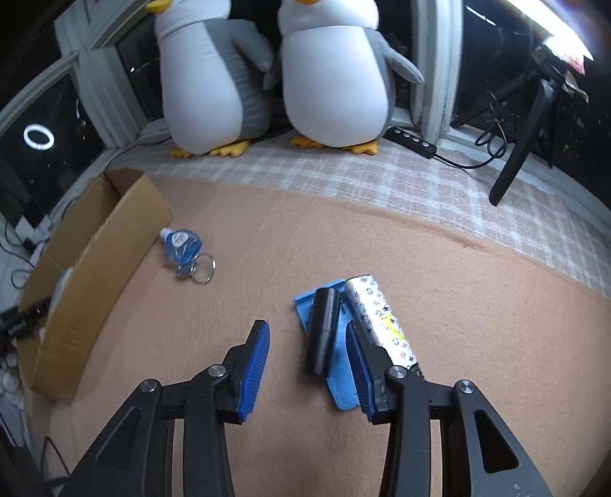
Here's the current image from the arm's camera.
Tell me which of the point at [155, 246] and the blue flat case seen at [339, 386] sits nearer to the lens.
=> The blue flat case seen at [339, 386], I think.
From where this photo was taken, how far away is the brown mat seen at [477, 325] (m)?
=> The brown mat seen at [477, 325] sits about 0.129 meters away.
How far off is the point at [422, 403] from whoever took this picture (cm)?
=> I'd estimate 5.8 centimeters.
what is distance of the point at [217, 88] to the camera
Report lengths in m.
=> It's roughly 0.208 meters from the lens.
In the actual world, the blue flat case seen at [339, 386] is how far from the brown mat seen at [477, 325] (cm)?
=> 10.4 centimeters
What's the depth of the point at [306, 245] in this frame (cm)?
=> 18.3 centimeters.
